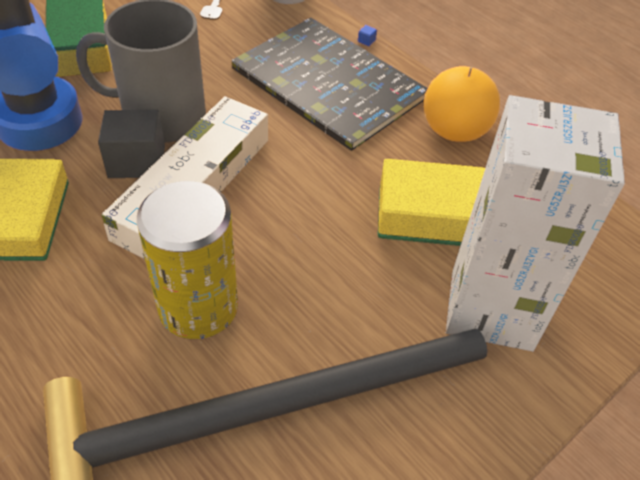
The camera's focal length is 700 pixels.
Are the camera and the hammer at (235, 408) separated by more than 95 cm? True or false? False
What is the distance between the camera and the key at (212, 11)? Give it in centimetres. 85.8 cm
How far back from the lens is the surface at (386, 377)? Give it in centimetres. 53.2 cm
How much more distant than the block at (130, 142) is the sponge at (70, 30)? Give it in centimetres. 11.9 cm
